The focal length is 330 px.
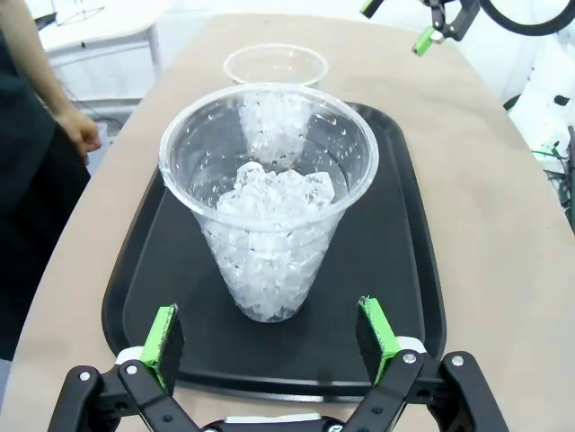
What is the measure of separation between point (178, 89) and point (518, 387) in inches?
21.10

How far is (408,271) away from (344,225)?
0.07 m

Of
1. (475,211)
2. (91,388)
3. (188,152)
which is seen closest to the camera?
(91,388)

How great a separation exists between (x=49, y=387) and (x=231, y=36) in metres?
0.62

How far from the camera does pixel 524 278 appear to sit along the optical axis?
10.19 inches

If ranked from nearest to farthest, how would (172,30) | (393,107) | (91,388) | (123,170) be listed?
(91,388) < (123,170) < (393,107) < (172,30)

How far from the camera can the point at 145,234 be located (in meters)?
0.27

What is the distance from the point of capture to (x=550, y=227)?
0.980 ft

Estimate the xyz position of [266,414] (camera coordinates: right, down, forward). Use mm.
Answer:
(-10, 130, 196)

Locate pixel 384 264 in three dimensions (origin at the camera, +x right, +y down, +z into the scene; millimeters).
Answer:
(87, 35, 265)

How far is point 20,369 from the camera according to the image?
0.630ft

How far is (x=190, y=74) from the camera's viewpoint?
46.0cm

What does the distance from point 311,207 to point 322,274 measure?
0.11 meters

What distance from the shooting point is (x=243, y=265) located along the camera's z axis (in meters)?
0.15

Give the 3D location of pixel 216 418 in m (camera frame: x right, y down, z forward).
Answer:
(-0.044, 0.133, 0.193)

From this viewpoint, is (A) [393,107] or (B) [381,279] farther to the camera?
(A) [393,107]

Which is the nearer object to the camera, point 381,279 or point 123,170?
point 381,279

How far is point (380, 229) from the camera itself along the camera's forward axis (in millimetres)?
285

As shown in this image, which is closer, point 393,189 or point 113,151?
point 393,189

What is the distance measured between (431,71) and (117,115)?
6.121 ft

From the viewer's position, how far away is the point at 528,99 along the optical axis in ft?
1.78

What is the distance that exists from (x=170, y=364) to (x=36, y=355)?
0.20 meters

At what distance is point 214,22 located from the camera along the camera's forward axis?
2.016 ft
